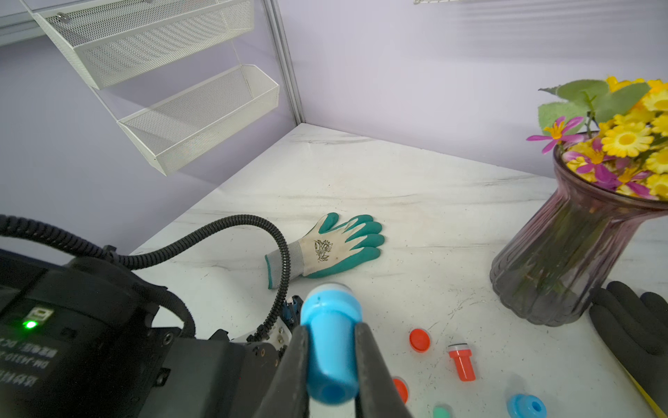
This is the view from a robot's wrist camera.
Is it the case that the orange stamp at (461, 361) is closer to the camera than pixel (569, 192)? No.
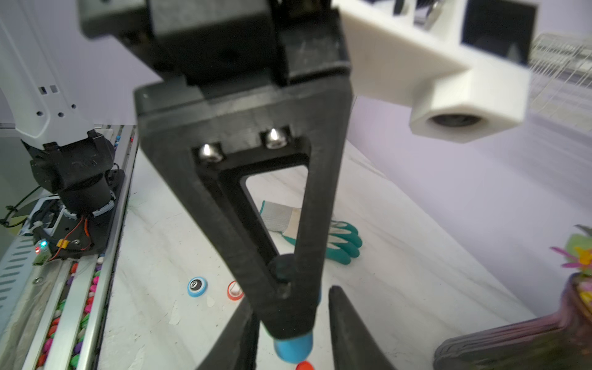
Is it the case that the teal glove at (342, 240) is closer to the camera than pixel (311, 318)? No.
